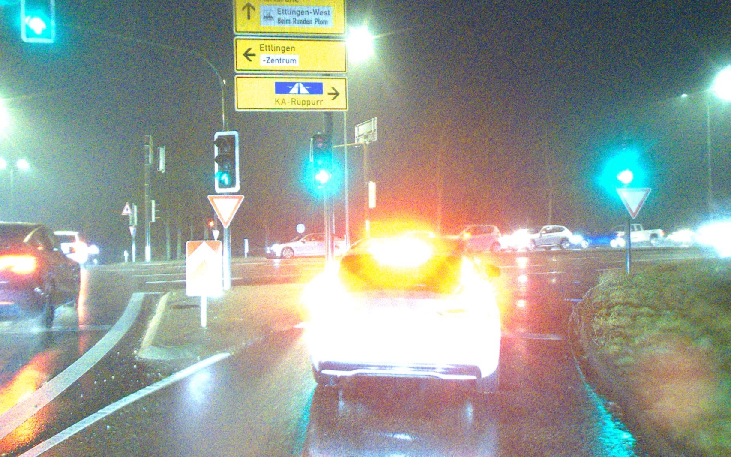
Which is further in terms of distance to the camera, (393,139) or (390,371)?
(393,139)

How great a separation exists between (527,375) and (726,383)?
205 centimetres

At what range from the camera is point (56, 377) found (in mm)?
7313

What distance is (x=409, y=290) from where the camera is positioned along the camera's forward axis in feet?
19.4

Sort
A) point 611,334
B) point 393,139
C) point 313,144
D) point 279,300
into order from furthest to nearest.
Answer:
point 393,139
point 313,144
point 279,300
point 611,334

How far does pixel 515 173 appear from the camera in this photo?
64.7 metres

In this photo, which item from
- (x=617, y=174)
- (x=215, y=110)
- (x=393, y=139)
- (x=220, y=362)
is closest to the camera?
(x=220, y=362)

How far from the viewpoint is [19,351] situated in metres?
9.33

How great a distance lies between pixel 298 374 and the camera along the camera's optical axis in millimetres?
7480

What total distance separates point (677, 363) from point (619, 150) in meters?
11.1

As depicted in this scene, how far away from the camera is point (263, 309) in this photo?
12.3 metres

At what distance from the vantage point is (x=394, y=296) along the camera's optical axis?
595 cm

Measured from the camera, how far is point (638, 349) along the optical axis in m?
7.81

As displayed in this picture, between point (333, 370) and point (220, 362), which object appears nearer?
point (333, 370)

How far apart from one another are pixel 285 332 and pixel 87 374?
345cm

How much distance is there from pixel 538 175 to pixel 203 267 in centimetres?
4919

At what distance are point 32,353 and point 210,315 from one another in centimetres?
281

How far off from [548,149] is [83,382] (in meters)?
53.4

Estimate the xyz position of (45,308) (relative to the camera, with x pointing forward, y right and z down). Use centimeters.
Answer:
(993, -455, 108)

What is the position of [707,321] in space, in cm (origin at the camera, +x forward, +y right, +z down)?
(1017, 510, 132)

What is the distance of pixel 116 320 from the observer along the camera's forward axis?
39.0ft

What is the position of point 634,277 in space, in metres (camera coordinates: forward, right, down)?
(16.80, 6.61, 1.15)

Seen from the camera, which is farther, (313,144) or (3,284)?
(313,144)
